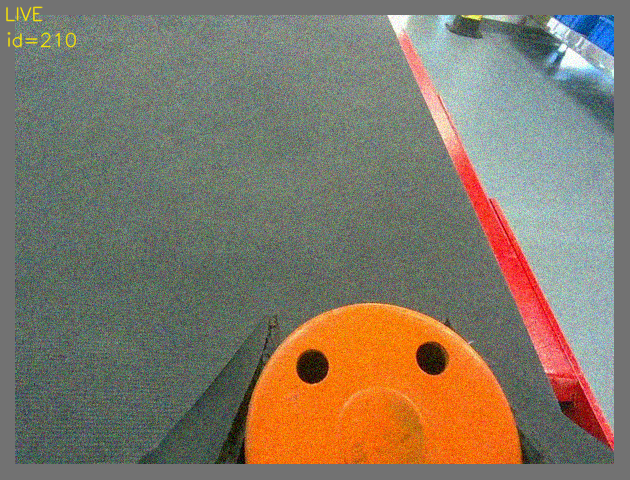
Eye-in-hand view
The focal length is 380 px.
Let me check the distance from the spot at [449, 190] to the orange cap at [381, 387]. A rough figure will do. ~43 cm.
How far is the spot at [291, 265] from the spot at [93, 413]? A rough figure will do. ~18 cm.
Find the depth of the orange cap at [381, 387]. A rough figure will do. ~7 cm.
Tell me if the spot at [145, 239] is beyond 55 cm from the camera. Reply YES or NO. NO.
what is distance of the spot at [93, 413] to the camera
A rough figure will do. ~23 cm.
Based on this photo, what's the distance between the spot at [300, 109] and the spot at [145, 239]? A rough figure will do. ~30 cm.
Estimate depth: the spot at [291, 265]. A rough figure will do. ~33 cm.
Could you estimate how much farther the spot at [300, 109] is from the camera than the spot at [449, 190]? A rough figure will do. ~7 cm.
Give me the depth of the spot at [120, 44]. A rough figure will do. ~57 cm.
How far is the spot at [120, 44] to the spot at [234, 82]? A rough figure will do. ~19 cm.
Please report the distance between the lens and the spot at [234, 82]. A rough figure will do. ~55 cm.
